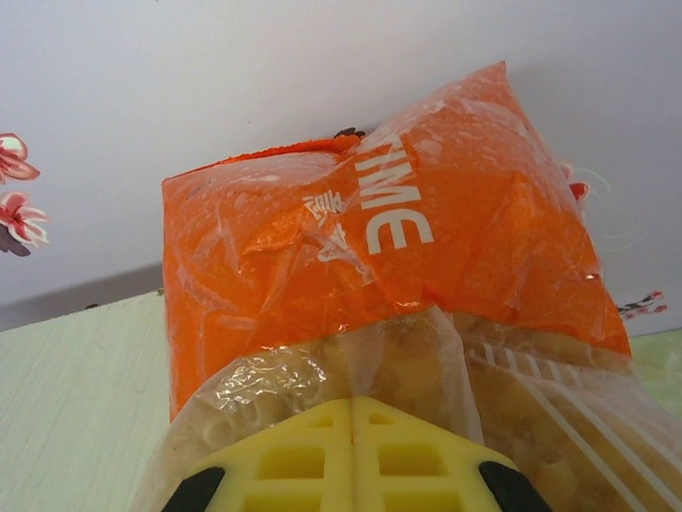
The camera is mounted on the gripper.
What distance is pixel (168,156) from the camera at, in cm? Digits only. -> 31.8
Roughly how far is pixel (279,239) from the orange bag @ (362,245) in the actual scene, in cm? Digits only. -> 2.6
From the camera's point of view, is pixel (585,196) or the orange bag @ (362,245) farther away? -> pixel (585,196)
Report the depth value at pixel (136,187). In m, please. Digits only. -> 0.337
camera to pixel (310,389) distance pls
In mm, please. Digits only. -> 100
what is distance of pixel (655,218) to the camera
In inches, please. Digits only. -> 14.1
